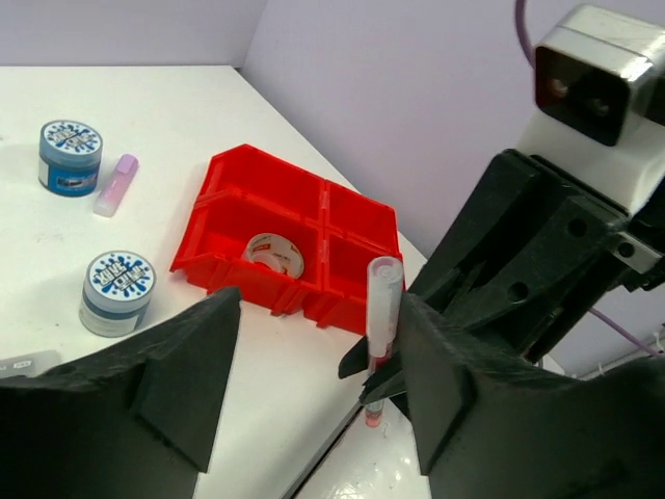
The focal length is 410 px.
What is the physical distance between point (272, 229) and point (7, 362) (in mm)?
330

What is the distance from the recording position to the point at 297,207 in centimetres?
70.0

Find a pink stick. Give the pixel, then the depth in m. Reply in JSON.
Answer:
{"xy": [115, 186], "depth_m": 0.538}

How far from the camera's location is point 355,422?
508mm

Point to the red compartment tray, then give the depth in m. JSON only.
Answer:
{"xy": [265, 187], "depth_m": 0.677}

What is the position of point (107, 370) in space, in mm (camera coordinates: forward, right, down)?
(73, -41, 21)

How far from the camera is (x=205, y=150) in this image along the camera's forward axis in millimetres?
698

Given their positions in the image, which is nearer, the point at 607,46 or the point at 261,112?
the point at 607,46

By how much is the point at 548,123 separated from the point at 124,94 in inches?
27.80

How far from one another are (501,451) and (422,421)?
1.84 inches

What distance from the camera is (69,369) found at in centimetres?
7.4

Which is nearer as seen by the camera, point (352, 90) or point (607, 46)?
point (607, 46)

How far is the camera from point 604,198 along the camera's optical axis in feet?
0.555

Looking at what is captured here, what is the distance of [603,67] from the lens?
14.0 cm

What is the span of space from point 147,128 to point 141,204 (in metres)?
0.174

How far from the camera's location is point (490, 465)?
0.065 metres

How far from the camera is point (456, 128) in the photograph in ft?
2.466

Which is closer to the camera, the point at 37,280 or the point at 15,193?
the point at 37,280

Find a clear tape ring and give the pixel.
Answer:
[272,253]

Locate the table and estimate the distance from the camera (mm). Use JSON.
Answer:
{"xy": [178, 115], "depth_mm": 721}

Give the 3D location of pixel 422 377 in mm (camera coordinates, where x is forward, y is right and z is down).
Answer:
(104, 23, 32)
